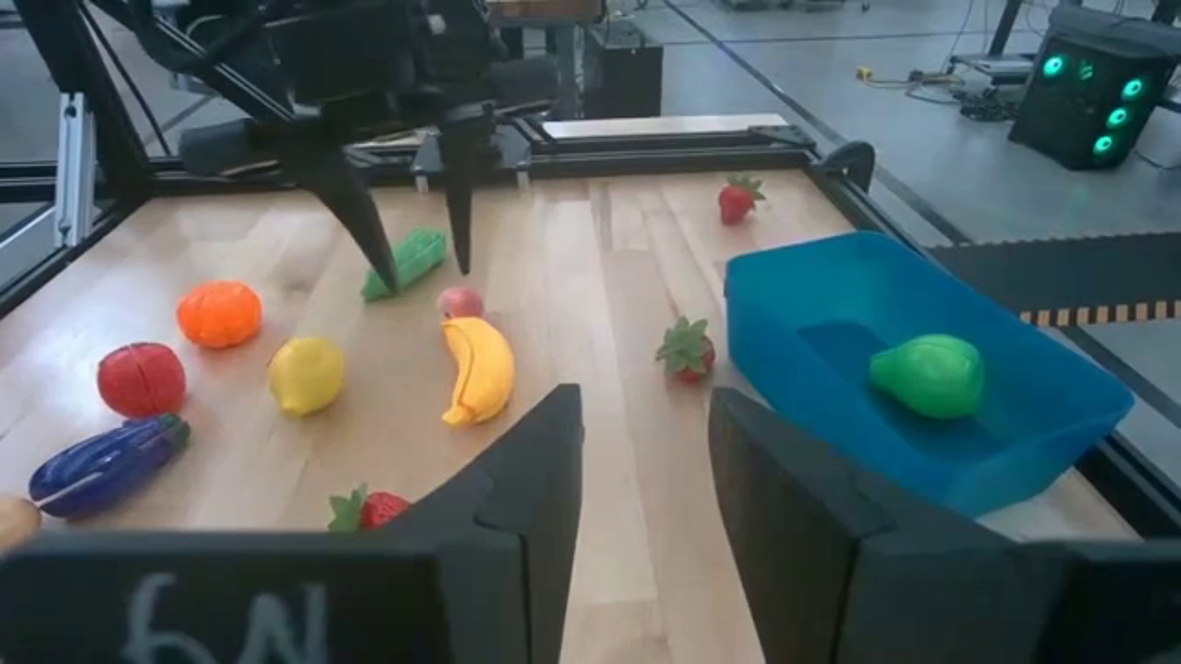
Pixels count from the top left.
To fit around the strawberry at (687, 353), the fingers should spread 3 cm.
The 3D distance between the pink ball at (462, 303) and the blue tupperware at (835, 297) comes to 27 cm.
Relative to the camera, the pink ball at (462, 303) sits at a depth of 43 cm.
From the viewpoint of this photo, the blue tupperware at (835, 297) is 43 cm away.
